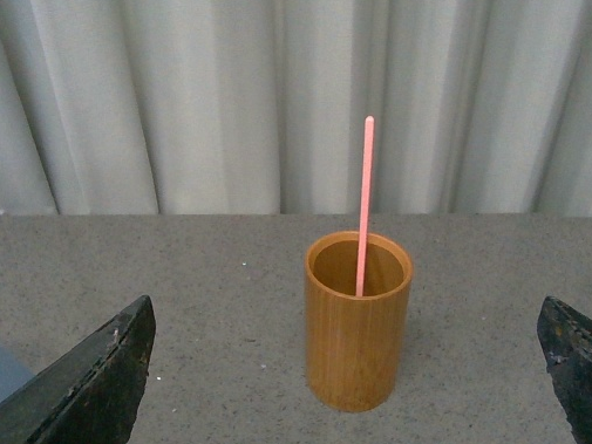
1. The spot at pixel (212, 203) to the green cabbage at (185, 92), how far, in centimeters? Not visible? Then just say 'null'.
null
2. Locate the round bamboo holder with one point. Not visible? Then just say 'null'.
(358, 340)
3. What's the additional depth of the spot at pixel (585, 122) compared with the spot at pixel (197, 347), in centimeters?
15.0
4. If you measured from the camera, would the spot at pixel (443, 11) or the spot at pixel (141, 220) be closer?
spot at pixel (443, 11)
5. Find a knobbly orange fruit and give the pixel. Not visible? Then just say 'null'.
null
